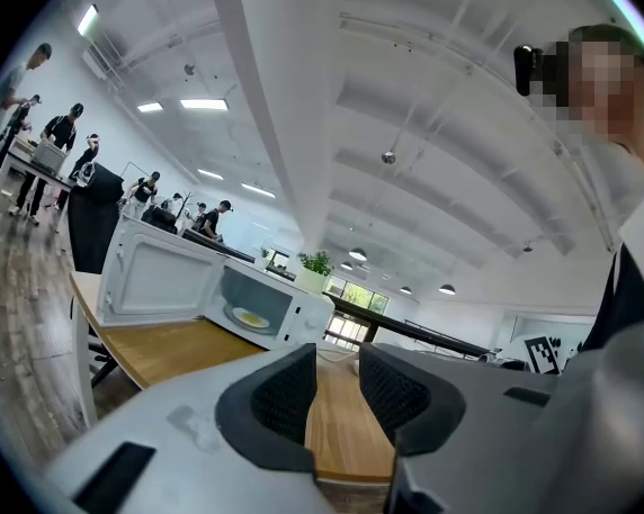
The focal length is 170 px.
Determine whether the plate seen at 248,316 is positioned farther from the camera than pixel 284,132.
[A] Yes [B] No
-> B
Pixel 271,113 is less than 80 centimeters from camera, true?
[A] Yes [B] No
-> B
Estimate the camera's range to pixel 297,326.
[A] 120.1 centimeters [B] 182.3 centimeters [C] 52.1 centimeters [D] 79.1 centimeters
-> C
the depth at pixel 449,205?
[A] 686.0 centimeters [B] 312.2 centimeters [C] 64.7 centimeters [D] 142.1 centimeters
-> B
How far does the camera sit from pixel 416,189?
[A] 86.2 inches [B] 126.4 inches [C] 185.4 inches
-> B
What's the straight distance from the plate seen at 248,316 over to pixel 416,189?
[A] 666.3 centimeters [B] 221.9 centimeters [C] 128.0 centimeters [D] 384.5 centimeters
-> D
